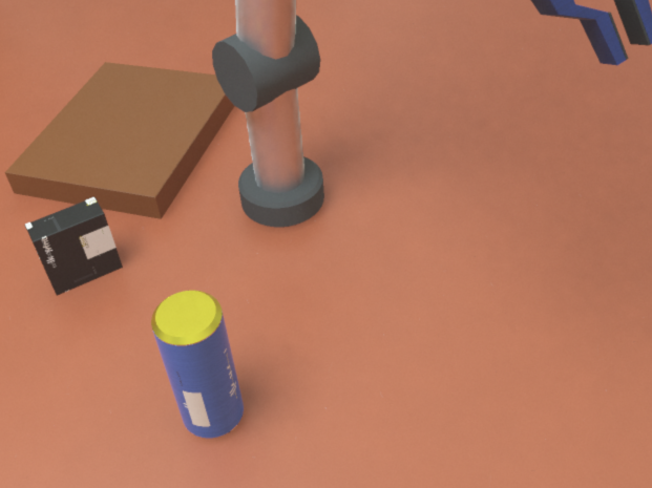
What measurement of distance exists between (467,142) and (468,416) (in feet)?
1.238

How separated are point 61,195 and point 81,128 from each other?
3.95 inches

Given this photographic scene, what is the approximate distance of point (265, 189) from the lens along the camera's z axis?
0.809 m

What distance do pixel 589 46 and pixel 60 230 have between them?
2.400 ft

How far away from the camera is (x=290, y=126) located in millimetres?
756

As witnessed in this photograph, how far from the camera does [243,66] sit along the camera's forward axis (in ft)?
2.253

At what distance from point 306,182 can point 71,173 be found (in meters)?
0.268

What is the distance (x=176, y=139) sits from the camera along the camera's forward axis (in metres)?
0.889

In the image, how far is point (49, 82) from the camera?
1.057 m

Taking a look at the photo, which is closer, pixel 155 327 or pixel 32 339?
pixel 155 327

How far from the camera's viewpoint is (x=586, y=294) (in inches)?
28.82

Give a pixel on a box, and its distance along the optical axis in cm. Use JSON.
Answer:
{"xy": [125, 140], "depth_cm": 89.3}

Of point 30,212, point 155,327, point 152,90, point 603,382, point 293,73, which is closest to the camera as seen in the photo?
point 155,327

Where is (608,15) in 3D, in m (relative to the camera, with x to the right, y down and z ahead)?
(0.147, -0.120, 0.407)

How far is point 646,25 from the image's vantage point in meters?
0.413

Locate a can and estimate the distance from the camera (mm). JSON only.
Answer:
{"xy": [198, 362], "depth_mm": 563}

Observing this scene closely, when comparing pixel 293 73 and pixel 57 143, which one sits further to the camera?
pixel 57 143

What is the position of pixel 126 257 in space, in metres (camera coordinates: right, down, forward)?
(-0.210, 0.014, 0.799)

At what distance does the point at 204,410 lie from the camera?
0.605 m
